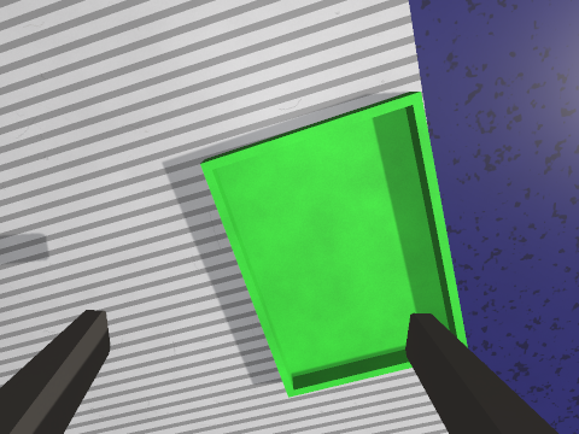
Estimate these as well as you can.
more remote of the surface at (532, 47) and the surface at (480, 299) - The surface at (480, 299).
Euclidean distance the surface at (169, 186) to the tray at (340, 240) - 104 mm.
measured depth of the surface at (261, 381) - 258 mm.
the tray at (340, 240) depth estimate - 224 mm.
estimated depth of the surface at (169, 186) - 210 mm.
